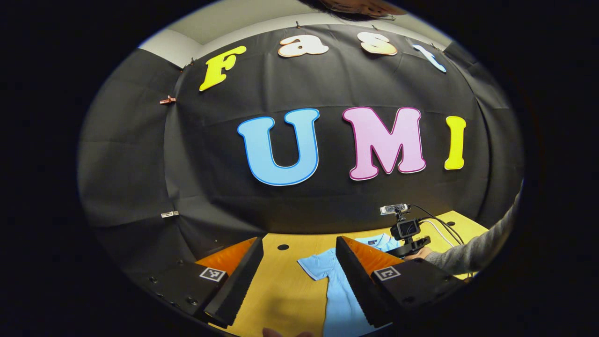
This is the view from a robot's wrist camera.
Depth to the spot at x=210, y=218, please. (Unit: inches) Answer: Looks like 25.6 inches.
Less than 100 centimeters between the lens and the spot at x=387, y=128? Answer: Yes.
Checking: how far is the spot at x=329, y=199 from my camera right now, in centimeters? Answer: It's 59.0 centimeters away.
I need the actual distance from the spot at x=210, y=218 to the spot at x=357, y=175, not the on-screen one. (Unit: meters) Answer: It's about 0.747 meters.
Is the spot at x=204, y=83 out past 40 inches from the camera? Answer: No.
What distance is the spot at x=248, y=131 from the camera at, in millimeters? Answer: 576 millimeters or so.
